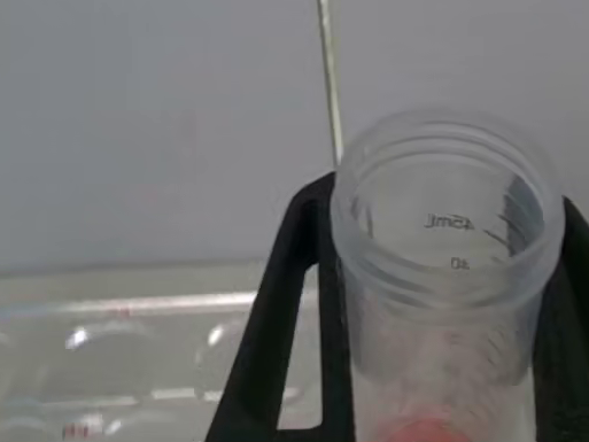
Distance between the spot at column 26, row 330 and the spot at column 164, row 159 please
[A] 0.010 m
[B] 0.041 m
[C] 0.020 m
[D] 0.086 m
[D] 0.086 m

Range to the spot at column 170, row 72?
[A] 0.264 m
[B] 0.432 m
[A] 0.264 m

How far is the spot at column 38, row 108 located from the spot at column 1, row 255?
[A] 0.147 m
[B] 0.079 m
[B] 0.079 m

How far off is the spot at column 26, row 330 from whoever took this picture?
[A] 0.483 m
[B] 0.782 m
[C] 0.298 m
[C] 0.298 m

